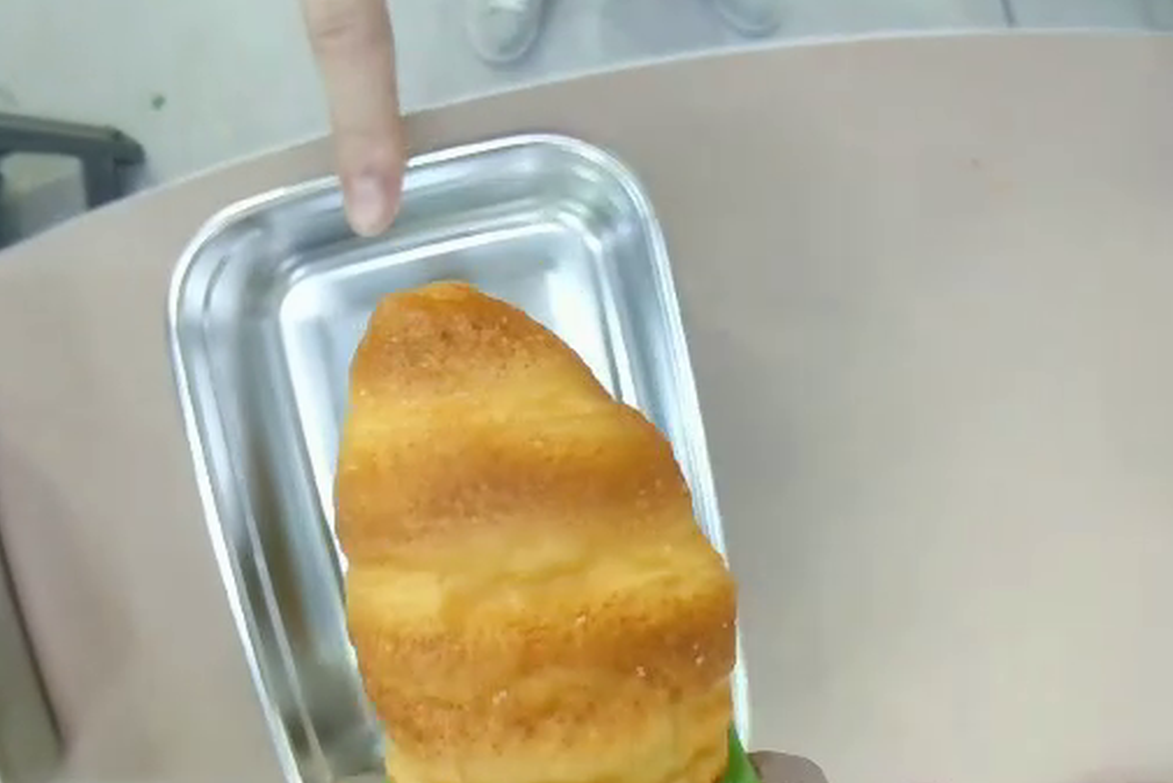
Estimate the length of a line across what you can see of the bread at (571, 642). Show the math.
Real size ≈ 5.2 cm
Opposite edges: (358, 668), (731, 623)
Apparent size = √((731 - 358)² + (668 - 623)²) = 376 px
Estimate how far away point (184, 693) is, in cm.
28.5
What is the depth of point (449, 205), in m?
0.222
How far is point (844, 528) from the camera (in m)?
0.259
